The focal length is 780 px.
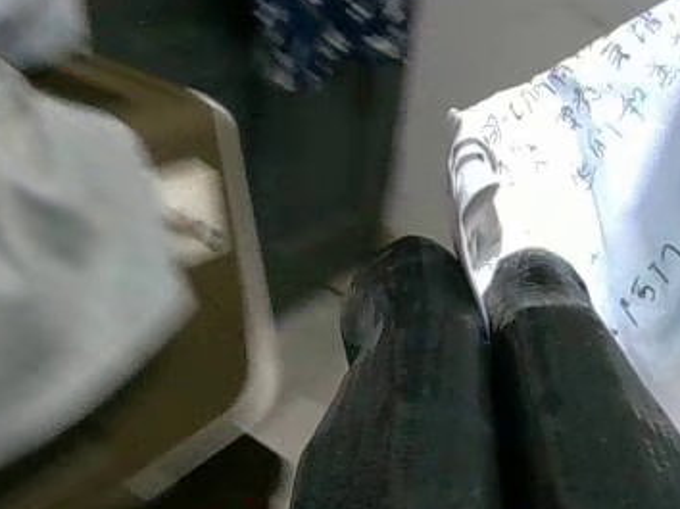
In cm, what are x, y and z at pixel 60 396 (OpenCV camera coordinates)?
(-11.8, 6.0, 34.0)

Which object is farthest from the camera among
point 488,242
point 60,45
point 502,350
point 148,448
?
point 60,45

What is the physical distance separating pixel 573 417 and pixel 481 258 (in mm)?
37

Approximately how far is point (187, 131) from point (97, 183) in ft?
0.272

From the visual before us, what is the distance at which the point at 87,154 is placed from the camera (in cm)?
37.8

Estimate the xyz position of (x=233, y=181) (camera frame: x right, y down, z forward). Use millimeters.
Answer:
(-63, -44, 473)

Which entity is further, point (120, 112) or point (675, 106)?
point (120, 112)

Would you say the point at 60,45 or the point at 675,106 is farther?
the point at 60,45

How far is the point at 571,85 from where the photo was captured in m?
0.119

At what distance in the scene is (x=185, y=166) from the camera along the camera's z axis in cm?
44.2

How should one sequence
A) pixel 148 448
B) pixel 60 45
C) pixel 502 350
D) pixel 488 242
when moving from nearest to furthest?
pixel 502 350, pixel 488 242, pixel 148 448, pixel 60 45

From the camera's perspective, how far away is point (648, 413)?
0.063 metres

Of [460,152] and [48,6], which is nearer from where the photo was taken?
[460,152]

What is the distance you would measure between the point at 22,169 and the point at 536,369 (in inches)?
12.32

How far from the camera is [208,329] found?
45.9 cm

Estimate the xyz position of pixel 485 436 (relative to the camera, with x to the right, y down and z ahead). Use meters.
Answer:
(0.012, 0.015, 0.063)

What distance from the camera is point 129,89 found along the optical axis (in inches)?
18.93

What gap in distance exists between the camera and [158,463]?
441 mm

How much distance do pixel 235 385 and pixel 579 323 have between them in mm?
426

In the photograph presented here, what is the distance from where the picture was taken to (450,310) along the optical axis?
76 millimetres

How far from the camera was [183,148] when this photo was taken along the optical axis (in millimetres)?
442
